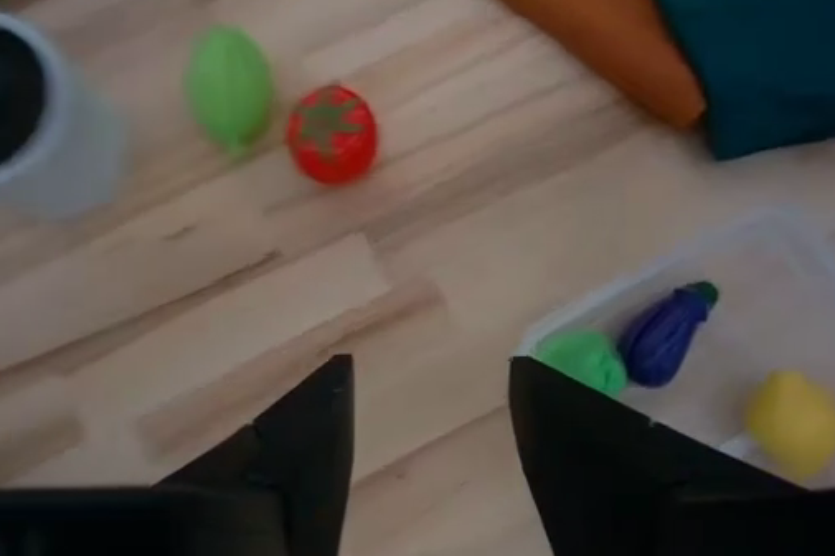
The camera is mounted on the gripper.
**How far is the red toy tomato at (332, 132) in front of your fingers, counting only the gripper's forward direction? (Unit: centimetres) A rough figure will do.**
roughly 21 cm

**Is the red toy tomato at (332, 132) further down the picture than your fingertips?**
no

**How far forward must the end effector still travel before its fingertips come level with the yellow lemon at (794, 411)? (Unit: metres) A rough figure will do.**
roughly 0.15 m

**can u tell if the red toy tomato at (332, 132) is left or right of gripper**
left

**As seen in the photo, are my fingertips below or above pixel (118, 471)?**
above

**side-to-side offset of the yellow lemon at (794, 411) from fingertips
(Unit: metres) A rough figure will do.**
right: 0.21 m

